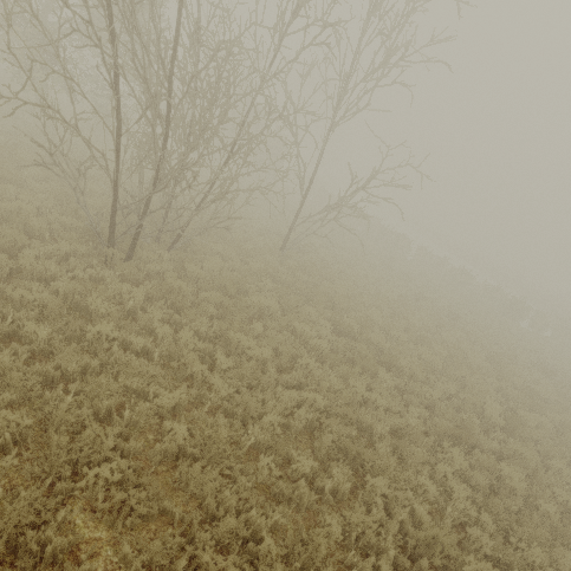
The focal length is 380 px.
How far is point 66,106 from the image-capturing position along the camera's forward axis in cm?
2540

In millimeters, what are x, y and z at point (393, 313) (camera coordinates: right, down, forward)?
(4467, 1198, 15730)

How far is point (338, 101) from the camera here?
14064 mm

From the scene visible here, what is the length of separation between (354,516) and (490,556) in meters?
2.99

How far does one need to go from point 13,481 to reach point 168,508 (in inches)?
71.9

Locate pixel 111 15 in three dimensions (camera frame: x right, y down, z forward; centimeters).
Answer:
(-306, -473, 681)

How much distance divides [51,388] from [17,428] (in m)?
1.14

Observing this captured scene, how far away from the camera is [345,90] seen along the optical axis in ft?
44.3

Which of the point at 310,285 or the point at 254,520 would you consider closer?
the point at 254,520

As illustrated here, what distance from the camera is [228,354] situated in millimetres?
8531

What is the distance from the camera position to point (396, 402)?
921cm

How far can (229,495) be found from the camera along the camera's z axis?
5.38 meters

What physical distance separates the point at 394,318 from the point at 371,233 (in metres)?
17.7

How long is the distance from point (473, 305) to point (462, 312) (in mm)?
2406

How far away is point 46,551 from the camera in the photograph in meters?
3.68

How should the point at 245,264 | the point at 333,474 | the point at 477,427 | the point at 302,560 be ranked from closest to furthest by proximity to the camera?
the point at 302,560, the point at 333,474, the point at 477,427, the point at 245,264

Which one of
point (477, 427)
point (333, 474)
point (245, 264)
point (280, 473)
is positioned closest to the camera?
point (280, 473)

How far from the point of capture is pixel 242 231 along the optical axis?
54.4 ft

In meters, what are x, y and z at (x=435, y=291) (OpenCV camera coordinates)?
(9.15, 0.39, 23.15)

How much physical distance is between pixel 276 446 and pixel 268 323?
165 inches

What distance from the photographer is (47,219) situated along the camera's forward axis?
397 inches

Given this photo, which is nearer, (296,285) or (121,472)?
(121,472)

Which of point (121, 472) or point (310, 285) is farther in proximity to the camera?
point (310, 285)
